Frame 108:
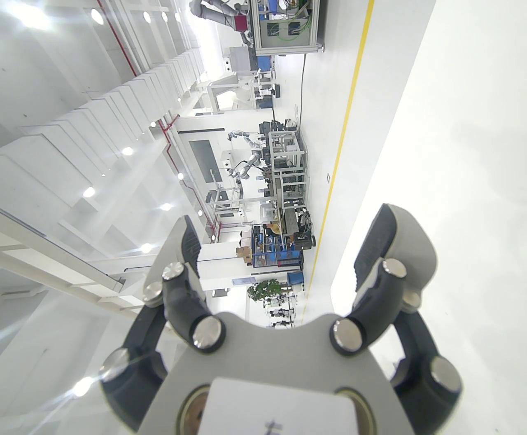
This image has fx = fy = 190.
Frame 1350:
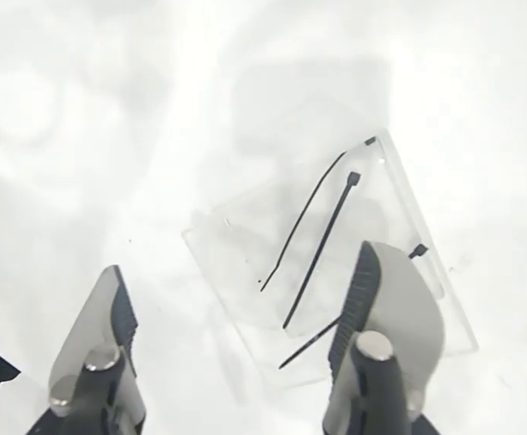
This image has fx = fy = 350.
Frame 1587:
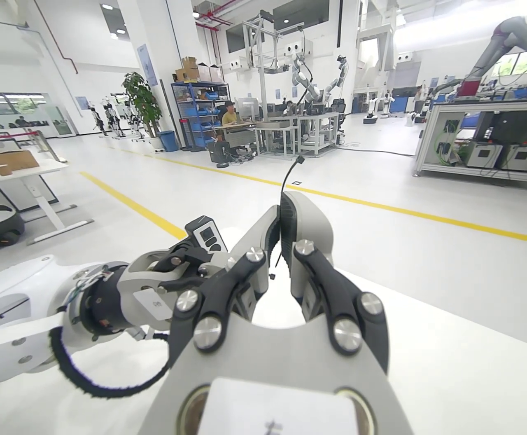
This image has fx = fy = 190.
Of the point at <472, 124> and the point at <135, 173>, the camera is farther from the point at <135, 173>.
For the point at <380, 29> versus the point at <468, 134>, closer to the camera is the point at <468, 134>.
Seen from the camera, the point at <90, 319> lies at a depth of 0.16 meters.
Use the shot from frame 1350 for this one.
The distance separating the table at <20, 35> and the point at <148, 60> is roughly 0.08 meters.
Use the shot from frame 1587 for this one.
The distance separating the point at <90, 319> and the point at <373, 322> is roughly 0.23 meters.
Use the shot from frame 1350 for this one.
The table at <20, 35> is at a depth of 0.19 meters.
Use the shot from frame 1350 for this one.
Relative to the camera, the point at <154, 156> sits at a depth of 0.19 meters.
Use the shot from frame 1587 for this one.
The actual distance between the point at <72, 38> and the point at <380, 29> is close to 8.31 meters.
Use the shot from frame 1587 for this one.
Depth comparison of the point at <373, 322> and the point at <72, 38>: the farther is the point at <72, 38>.
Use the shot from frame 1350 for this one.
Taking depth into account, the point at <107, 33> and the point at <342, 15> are 0.11 meters apart.
